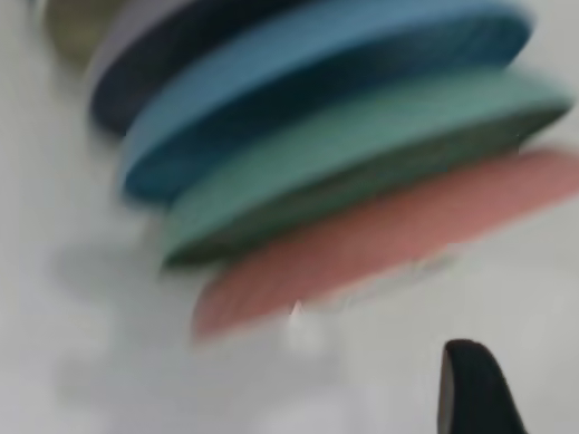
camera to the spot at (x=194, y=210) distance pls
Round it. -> Approx. 27 cm
